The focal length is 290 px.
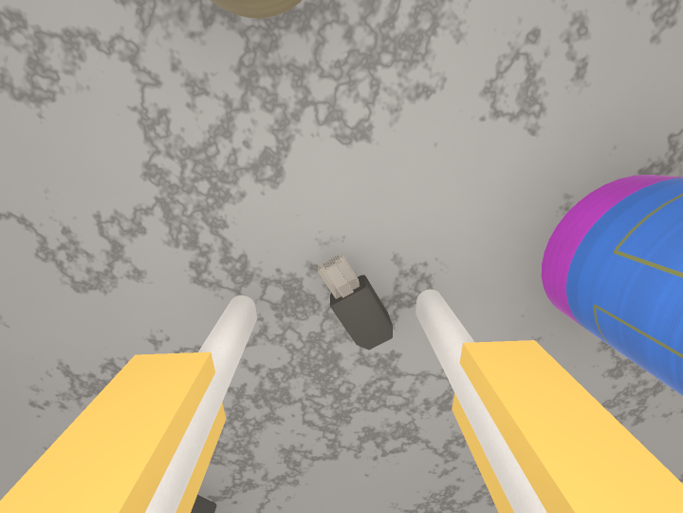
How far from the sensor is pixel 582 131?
112mm

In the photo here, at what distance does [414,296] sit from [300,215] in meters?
0.064

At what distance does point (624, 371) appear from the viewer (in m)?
0.154

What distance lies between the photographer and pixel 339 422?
0.522 ft

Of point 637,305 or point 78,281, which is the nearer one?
point 637,305

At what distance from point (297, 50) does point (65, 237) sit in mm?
119

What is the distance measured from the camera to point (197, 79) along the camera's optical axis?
0.334 feet

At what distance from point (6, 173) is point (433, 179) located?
0.165 m

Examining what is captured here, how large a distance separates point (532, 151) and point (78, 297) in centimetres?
20.3

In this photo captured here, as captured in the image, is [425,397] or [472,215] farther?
[425,397]

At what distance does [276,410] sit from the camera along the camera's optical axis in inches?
6.09

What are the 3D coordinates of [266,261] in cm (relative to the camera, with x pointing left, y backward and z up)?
(3.3, -12.6, -0.2)

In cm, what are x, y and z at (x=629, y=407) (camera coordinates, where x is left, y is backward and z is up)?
(-16.3, -16.3, -8.5)

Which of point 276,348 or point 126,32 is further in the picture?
point 276,348

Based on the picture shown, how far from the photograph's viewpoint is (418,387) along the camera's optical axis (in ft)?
0.501

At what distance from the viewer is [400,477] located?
0.578ft

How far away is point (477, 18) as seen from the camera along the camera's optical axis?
99 mm

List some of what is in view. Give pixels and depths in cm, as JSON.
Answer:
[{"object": "plug", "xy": [356, 303], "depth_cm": 11.8}]
